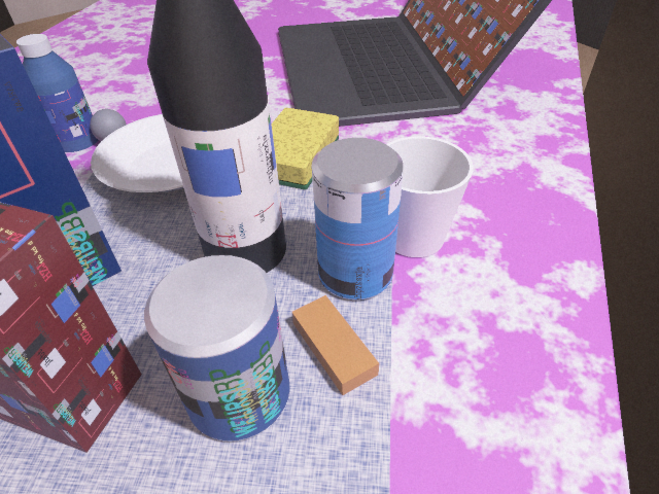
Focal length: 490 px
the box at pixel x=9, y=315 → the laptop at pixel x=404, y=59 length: 24.6 in
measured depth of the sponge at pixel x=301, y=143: 21.0 in
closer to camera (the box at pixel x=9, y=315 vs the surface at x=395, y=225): The box at pixel x=9, y=315
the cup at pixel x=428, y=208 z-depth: 15.6 in
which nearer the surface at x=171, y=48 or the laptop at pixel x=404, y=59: The surface at x=171, y=48
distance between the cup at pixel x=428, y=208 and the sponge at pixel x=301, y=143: 7.6 in
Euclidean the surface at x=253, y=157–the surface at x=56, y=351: 7.0 in
